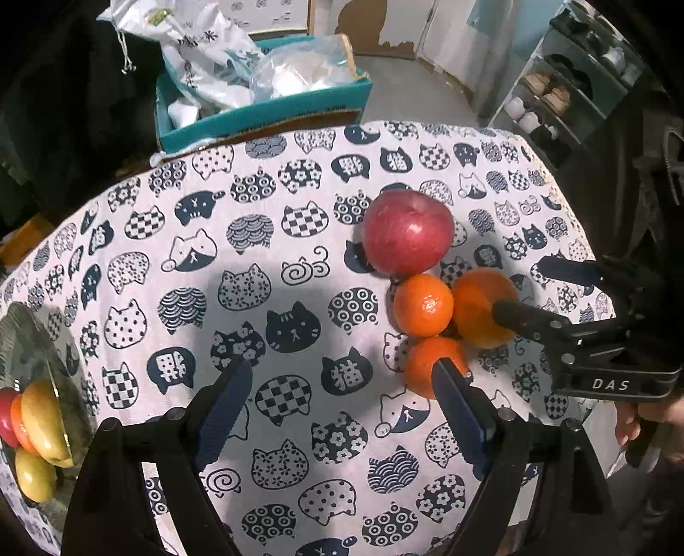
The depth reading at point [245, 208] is 214 millimetres.
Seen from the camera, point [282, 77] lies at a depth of 316 millimetres.
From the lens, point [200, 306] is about 179 millimetres away.
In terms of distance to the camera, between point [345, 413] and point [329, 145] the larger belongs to point [329, 145].
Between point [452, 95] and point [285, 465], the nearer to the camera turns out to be point [285, 465].
